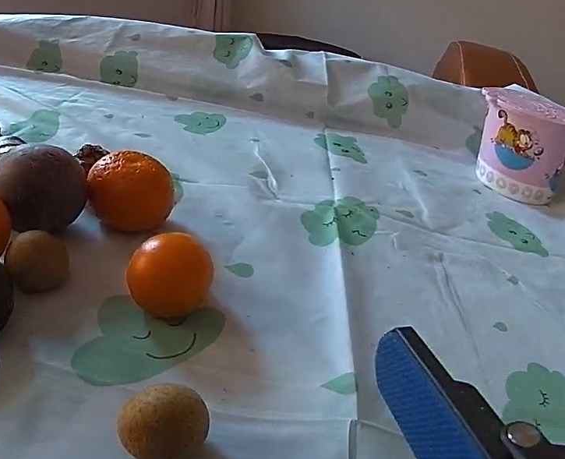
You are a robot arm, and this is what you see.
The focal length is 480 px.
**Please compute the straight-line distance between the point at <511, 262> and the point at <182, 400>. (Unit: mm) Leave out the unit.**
245

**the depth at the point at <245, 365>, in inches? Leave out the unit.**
6.8

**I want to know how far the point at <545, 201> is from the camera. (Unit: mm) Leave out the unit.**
398

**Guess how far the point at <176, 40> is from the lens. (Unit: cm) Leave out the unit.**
48.0

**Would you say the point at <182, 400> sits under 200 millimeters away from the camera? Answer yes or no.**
yes

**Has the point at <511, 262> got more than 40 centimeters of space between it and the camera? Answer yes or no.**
no

